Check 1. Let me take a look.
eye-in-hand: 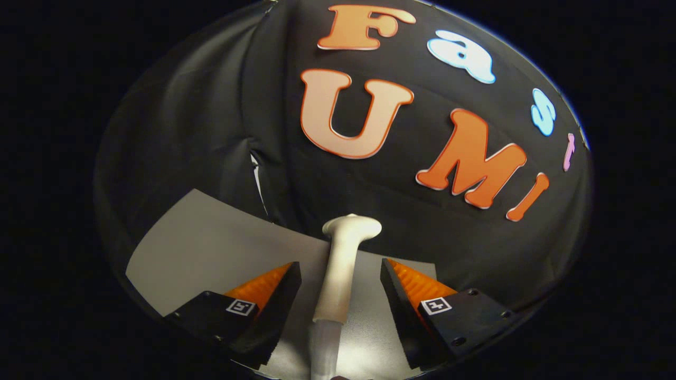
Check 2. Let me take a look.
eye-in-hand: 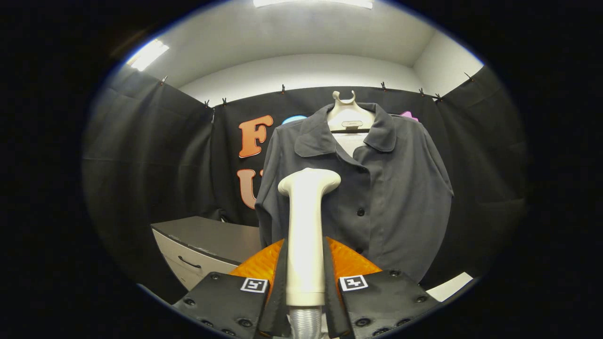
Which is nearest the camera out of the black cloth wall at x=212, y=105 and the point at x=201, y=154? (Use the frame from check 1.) the black cloth wall at x=212, y=105
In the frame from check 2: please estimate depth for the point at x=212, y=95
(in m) 1.268 meters
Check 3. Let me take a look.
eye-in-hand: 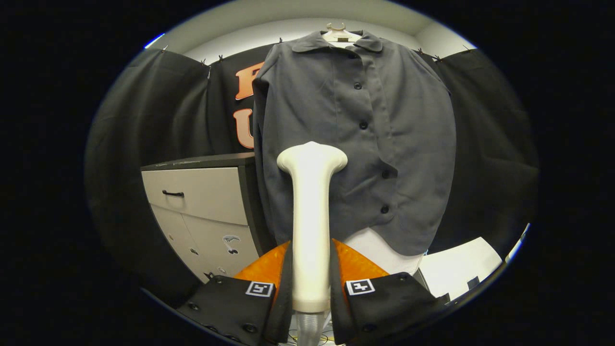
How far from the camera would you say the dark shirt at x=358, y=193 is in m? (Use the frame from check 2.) 0.286 meters
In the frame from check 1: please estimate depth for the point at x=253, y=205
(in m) 0.903 meters
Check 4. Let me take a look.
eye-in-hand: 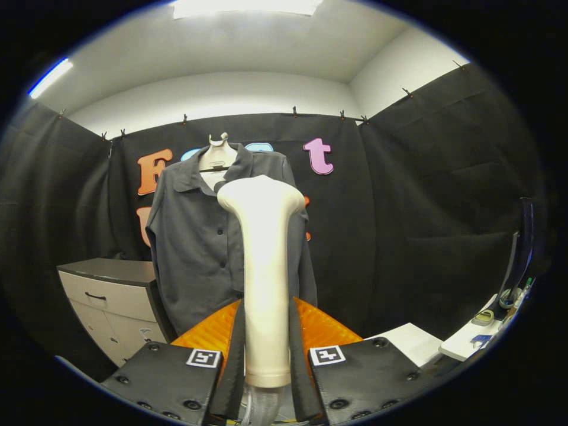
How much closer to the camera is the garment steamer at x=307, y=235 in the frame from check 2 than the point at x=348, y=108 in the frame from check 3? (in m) 0.144 meters
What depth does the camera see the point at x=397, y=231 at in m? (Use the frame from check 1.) 0.731 meters
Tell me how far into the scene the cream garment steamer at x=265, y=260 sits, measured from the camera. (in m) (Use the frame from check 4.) 0.136 meters
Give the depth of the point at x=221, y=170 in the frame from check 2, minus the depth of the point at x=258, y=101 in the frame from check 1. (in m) 0.601 meters
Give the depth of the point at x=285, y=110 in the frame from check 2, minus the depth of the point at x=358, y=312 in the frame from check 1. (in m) 0.852 meters
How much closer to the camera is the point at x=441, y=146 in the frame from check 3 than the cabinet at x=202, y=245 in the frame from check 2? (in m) 0.114 meters
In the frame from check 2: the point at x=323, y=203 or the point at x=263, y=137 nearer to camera the point at x=323, y=203
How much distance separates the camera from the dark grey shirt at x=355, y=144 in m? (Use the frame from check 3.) 0.267 meters
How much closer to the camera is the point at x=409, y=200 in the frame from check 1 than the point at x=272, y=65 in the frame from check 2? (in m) 0.618 meters
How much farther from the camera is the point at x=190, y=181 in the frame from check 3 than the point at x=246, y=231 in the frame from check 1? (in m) 0.073 meters
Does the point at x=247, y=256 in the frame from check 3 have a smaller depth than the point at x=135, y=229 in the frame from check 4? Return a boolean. true
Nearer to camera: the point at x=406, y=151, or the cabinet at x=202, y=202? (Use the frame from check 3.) the point at x=406, y=151
